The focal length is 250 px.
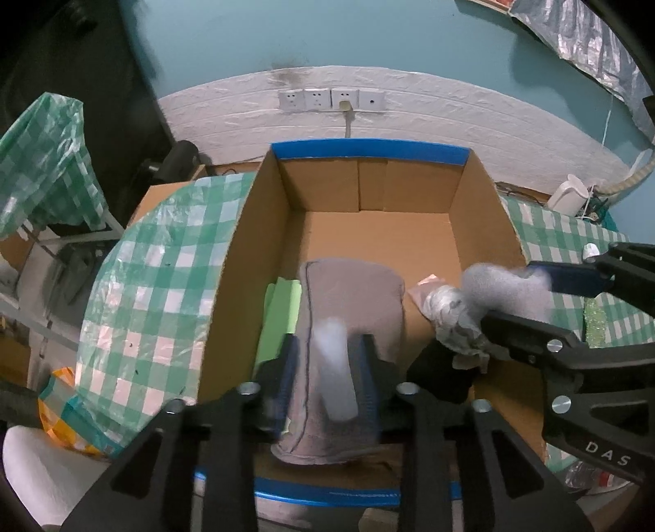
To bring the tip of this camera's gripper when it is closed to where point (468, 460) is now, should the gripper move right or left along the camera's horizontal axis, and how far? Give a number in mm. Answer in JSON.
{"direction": "right", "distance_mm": 42}

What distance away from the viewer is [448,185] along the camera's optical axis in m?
0.265

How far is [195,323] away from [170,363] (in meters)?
0.060

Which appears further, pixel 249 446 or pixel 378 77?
pixel 378 77

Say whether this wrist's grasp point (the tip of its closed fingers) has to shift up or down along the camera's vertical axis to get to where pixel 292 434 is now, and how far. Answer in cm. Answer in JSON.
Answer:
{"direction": "down", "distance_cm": 8.0}

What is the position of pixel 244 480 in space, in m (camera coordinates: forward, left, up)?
(0.042, 0.019, -0.048)

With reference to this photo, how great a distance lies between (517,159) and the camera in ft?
2.247

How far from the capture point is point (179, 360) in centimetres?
25.1

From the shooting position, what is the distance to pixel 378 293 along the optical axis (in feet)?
0.769

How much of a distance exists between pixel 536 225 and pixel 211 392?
0.467 metres

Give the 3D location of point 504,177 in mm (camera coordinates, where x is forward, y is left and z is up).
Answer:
(776, -728, 400)

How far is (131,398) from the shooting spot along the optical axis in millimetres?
219

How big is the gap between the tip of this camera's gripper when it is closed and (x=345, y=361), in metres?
0.063

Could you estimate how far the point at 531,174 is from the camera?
71.4 centimetres

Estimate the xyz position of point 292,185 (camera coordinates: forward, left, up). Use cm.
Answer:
(29.5, 4.1, 11.2)

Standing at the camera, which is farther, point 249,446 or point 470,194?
point 470,194

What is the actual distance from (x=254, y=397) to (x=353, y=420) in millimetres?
111

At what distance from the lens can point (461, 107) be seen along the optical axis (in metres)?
0.586

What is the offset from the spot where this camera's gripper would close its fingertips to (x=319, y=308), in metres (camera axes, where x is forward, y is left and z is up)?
(0.105, 0.005, 0.004)

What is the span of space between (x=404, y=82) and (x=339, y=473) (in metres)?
0.870

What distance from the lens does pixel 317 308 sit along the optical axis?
236 mm

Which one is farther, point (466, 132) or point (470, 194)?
point (466, 132)

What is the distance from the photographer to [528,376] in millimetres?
125

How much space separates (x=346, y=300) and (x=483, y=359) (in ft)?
0.439

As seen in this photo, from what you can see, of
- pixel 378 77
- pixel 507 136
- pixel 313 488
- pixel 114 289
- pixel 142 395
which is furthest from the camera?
pixel 507 136

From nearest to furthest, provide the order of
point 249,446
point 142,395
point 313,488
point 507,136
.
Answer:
point 249,446 < point 313,488 < point 142,395 < point 507,136

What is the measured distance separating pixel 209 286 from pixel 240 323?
13.7cm
